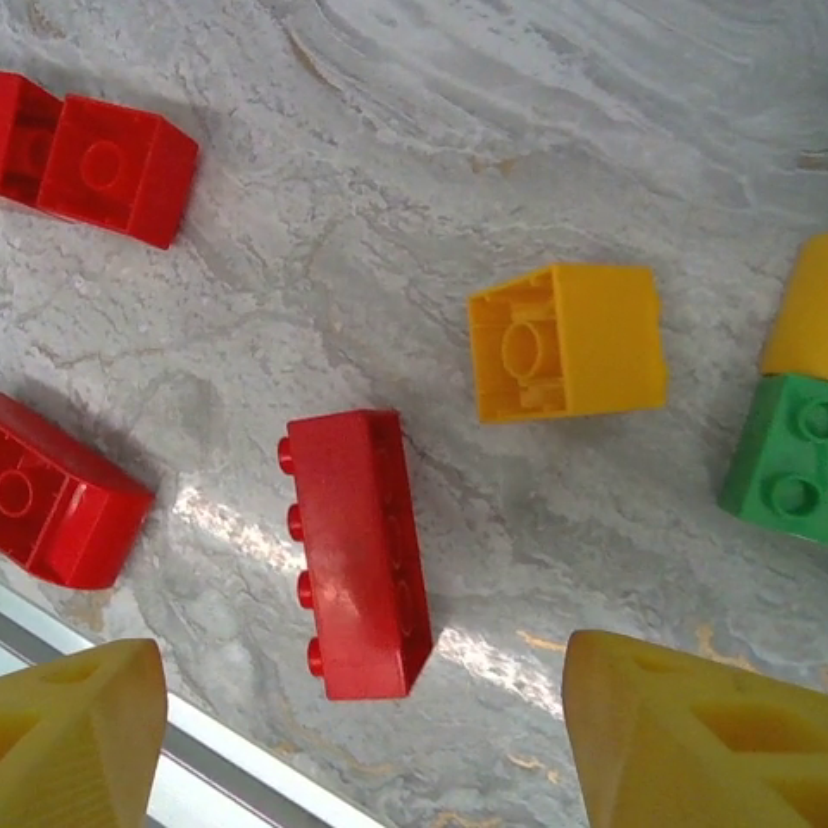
Q: To bring the long red brick at (x=356, y=549) to the yellow brick at (x=566, y=338), is the motion to the right or to the left in the image?
A: right
Q: In the wrist camera's frame, what's the left/right, up/down and forward/back translation from the green brick at (x=825, y=468) to the yellow brick at (x=566, y=338)?
A: 52mm left, 26mm up and 3mm forward
Q: With respect to the image's vertical axis, is the yellow brick at (x=566, y=338) displaced down or up from the long red brick at (x=356, y=549)?
A: up
